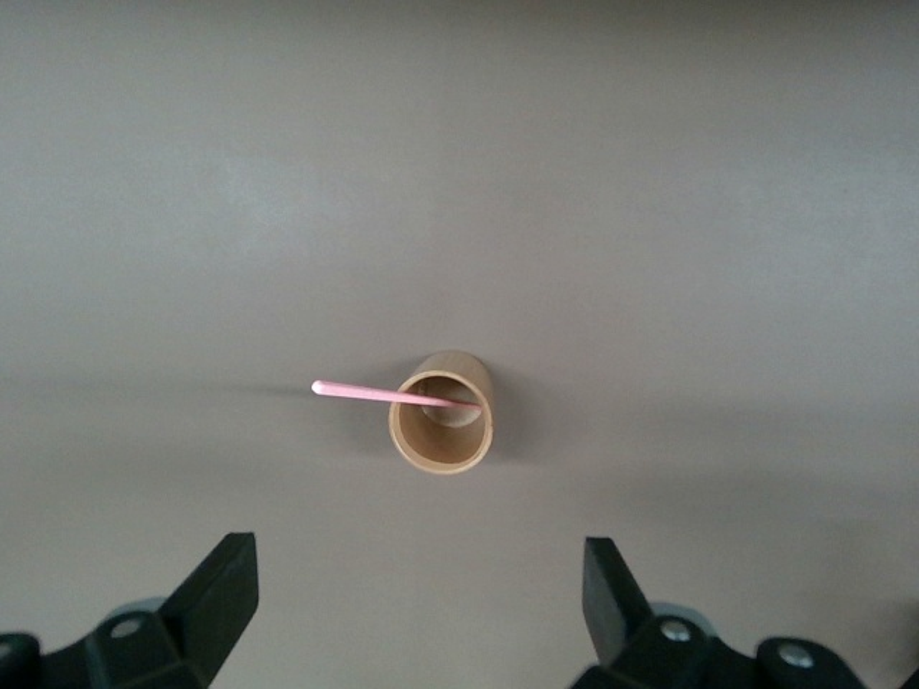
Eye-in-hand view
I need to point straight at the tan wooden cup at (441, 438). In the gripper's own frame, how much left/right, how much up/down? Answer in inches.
left 0.2, then down 2.5
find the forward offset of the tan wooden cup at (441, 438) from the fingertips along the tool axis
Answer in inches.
13.3
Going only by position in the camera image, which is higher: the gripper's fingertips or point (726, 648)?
the gripper's fingertips
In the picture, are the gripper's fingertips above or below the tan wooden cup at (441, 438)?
below
